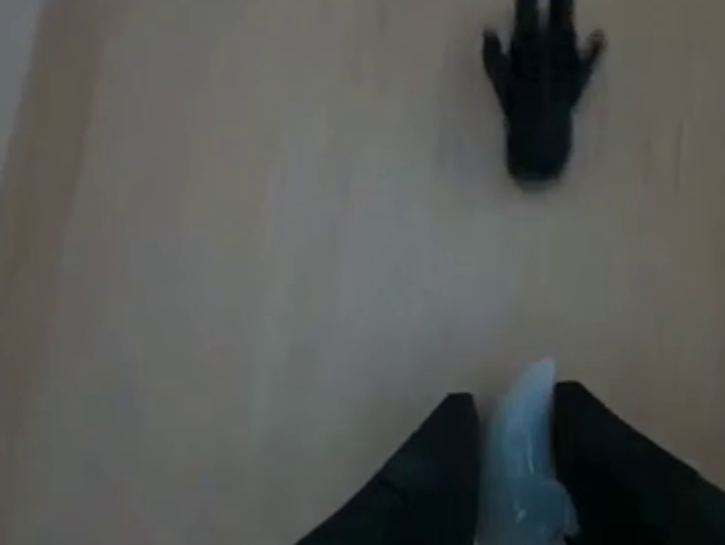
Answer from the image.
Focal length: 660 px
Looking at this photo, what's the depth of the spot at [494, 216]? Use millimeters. approx. 113 millimeters
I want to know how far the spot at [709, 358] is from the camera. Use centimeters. approx. 10.5 centimeters
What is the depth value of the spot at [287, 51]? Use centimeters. approx. 12.5 centimeters
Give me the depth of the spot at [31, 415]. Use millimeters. approx. 121 millimeters
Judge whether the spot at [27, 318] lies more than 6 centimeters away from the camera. yes
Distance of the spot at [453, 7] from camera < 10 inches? yes
